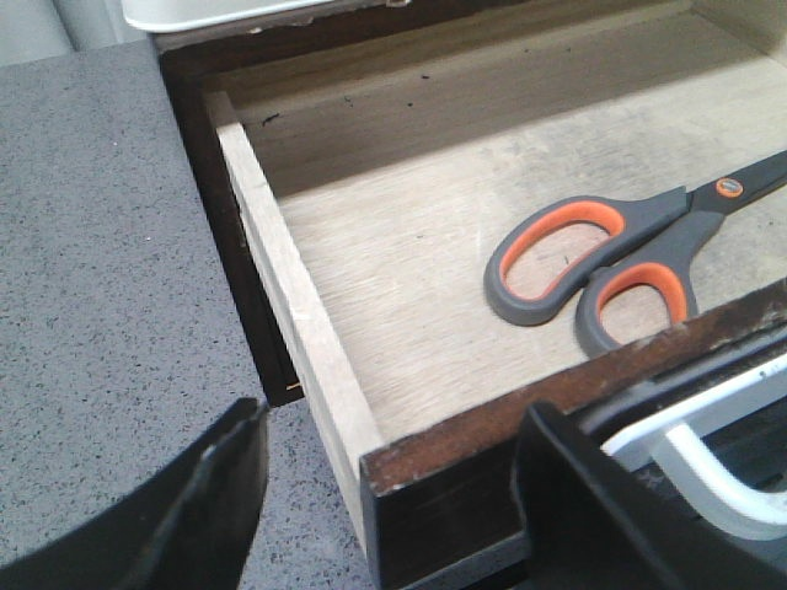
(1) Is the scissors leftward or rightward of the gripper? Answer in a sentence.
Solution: With respect to the fingers, the scissors is located on the right.
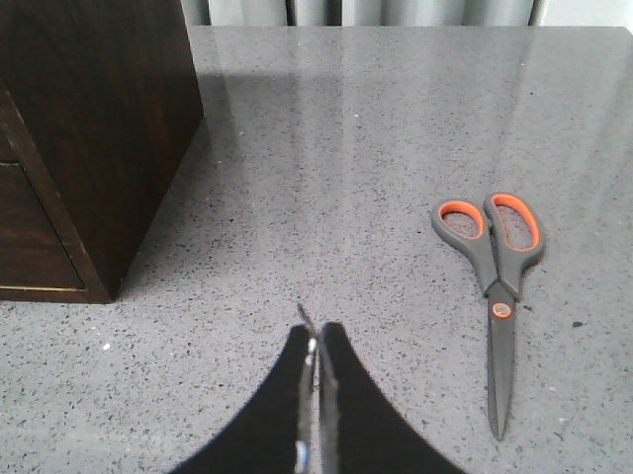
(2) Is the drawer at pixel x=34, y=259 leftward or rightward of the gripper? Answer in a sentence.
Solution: With respect to the fingers, the drawer at pixel x=34, y=259 is located on the left.
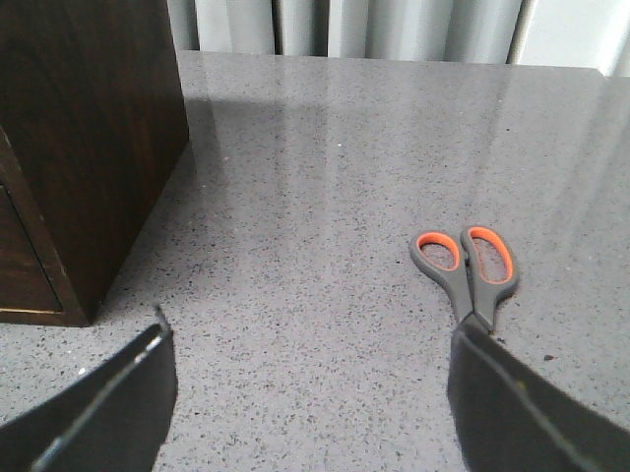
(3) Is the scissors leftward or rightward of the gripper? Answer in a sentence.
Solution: With respect to the fingers, the scissors is located on the right.
